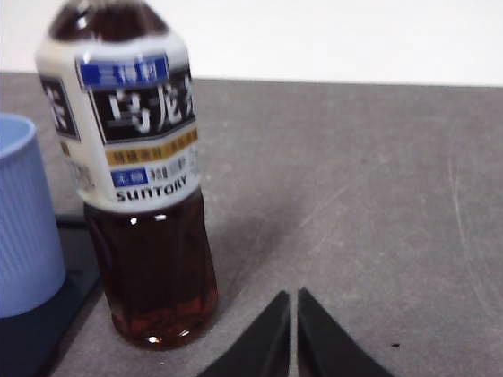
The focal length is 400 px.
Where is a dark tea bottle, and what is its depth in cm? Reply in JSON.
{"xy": [114, 69], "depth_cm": 16.2}
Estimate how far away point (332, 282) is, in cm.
29.4
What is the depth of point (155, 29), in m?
0.17
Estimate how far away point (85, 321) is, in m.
0.26
